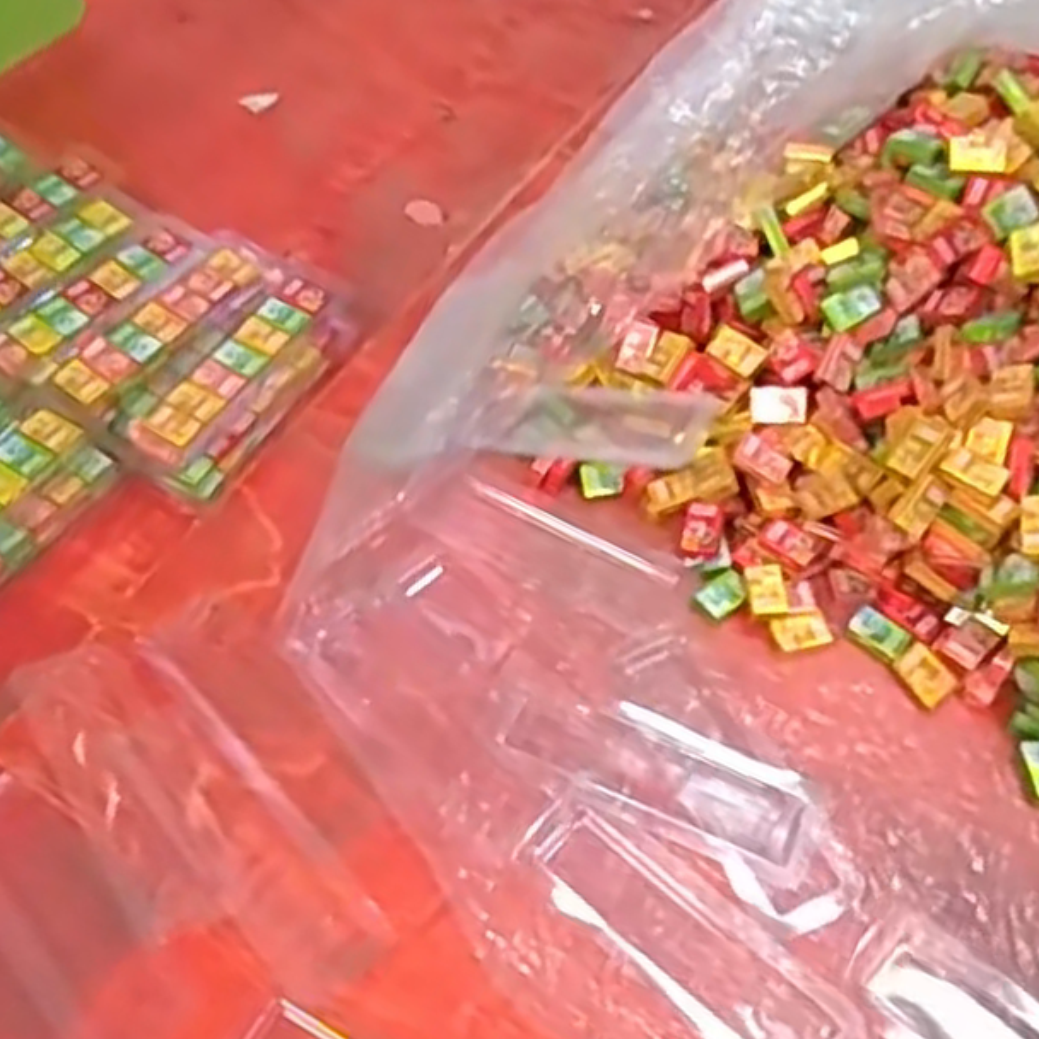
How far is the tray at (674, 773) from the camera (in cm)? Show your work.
Opposite edges: (516, 710), (801, 837)
Physical size: about 13.0 cm
Size in the image = sqrt((801 - 516)^2 + (837 - 710)^2) = 312 px
Focal length: about 1150 px
Distance = focal length * physical size / size in the image = 1150 * 13.0 / 312 = 47.9 cm
